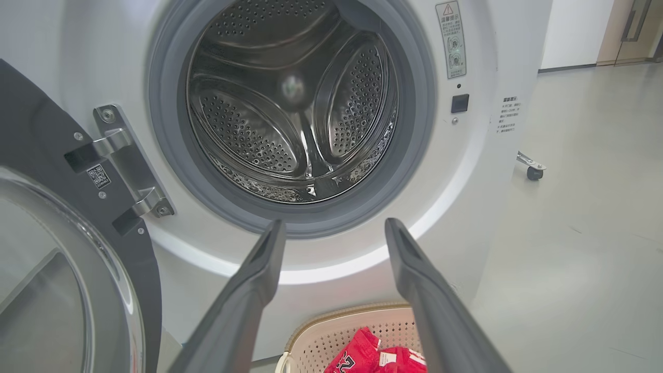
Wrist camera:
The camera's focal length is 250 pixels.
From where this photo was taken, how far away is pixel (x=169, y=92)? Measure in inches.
Roughly 10.1 in from the viewpoint.

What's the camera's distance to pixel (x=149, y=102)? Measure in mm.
Maybe 258 mm.

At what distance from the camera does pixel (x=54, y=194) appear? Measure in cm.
Its depth is about 19.9 cm.

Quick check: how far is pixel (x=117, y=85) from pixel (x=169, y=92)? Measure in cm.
Just about 4.4 cm.

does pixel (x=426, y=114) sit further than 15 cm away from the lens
yes

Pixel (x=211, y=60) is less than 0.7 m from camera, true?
yes

